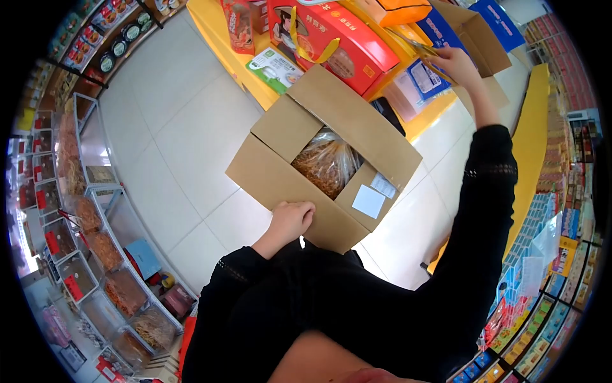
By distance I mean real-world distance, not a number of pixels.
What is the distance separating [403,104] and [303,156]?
0.385m

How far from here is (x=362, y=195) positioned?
18.43 inches

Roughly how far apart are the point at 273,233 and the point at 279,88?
0.429 meters

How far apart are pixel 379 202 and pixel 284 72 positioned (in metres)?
0.484

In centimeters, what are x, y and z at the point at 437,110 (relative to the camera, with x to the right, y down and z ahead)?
(55.2, -33.1, 65.9)

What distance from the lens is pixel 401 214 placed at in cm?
134.5

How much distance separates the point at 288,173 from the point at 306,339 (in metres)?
0.345

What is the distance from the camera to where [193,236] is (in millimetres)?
1293

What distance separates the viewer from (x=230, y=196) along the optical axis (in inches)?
47.96

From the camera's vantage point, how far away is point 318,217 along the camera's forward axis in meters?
0.468

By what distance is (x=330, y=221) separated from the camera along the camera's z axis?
0.465m

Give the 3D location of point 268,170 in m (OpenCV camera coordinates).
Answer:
(-0.089, -0.040, 0.444)

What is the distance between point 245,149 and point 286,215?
0.180m

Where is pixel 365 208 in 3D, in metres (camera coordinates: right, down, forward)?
(0.141, 0.049, 0.464)

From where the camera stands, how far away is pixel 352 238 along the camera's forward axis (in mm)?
469

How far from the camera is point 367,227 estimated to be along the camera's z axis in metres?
0.459

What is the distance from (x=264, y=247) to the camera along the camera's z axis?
0.382 m
